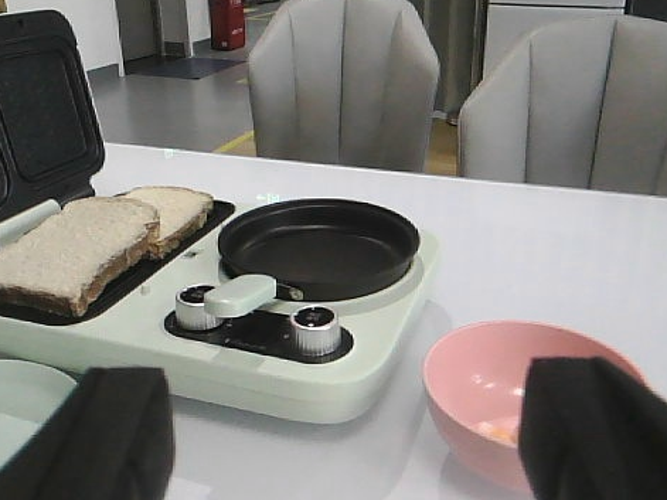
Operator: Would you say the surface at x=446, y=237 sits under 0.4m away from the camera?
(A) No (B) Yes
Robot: A
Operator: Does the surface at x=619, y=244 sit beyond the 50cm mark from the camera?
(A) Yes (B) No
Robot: A
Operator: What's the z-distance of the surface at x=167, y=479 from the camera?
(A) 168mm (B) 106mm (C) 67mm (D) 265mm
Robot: B
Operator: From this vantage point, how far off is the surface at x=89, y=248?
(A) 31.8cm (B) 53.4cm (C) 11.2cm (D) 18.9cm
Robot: B
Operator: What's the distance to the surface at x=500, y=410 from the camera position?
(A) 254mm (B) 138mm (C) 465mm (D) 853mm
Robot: C
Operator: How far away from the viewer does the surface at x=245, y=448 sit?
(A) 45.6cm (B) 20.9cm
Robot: A
